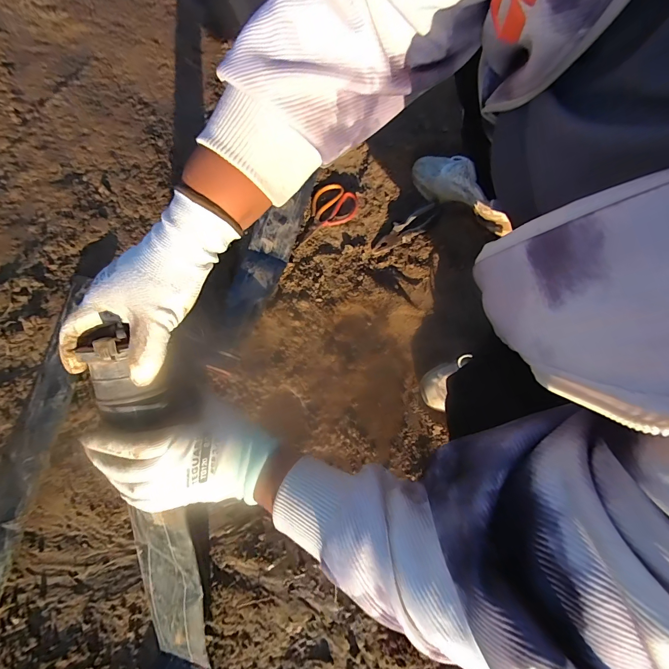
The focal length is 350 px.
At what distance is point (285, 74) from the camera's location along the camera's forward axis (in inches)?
10.06

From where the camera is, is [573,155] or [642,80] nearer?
[642,80]

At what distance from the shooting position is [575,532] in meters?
0.18

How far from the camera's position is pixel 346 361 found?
2.480 ft

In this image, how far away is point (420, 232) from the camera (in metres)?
0.82

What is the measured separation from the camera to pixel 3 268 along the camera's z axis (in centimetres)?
85.0

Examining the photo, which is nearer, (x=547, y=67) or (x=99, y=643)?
(x=547, y=67)

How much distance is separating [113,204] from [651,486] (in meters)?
1.06

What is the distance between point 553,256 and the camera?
20.3 cm

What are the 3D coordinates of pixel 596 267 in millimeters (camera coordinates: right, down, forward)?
(131, -33, 176)

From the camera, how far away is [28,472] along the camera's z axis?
2.168 ft

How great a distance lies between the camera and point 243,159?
276 millimetres

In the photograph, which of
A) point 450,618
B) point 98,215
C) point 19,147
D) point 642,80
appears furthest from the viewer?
point 19,147

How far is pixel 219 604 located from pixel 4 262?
0.92 meters

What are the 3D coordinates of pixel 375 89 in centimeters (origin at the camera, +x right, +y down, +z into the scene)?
(3.2, -18.7, 27.0)

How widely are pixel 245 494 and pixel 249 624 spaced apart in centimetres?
45.7

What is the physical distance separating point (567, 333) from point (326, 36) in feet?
0.84

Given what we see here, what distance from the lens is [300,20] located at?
250 mm

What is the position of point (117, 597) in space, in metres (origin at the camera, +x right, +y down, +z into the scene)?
(-0.397, 0.483, 0.648)

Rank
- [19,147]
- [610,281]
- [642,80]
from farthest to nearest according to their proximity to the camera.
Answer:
[19,147]
[642,80]
[610,281]

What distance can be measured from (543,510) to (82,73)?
1.43 metres

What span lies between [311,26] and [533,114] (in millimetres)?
192

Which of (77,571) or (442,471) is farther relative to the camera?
(77,571)
